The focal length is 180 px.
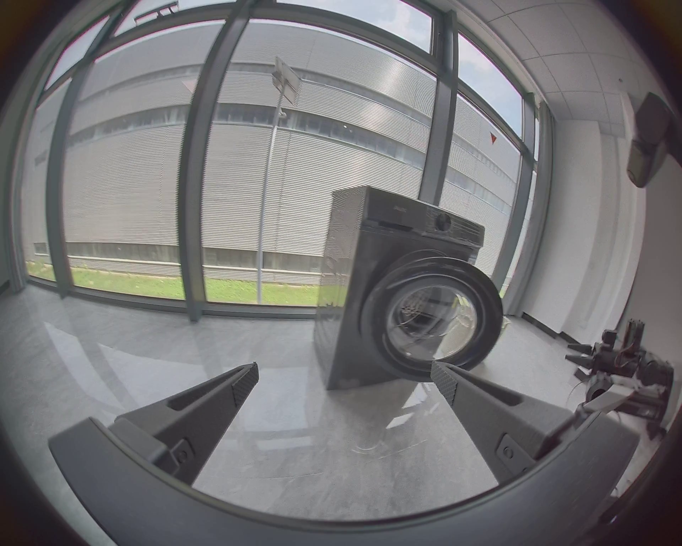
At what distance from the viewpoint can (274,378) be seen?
2.489 ft

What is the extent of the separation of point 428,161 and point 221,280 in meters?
1.644

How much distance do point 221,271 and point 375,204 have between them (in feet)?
3.446

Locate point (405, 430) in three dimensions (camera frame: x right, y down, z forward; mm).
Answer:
(273, 661, 597)

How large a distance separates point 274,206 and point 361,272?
2.471ft

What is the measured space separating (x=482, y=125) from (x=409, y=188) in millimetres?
1062

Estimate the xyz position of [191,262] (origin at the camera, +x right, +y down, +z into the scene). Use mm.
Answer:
(-829, -54, 861)

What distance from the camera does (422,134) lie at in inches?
42.12

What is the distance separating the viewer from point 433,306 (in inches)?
29.38

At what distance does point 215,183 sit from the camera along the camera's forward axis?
2.847 feet

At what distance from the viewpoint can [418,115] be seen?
3.275ft

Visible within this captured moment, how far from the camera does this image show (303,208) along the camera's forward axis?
1.069 metres

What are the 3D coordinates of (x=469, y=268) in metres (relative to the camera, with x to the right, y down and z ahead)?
(0.381, -0.012, 0.478)

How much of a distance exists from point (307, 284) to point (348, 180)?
73.3cm

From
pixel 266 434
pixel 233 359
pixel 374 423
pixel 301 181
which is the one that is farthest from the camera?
pixel 301 181

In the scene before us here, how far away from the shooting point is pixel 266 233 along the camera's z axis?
41.88 inches

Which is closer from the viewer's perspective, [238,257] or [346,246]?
[346,246]

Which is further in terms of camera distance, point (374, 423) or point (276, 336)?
point (276, 336)

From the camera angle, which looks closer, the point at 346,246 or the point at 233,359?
the point at 346,246

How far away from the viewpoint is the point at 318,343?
885 mm

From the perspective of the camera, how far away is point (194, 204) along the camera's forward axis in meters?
0.813

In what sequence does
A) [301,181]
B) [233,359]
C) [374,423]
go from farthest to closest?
[301,181] > [233,359] > [374,423]

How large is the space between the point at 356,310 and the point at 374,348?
0.518 ft
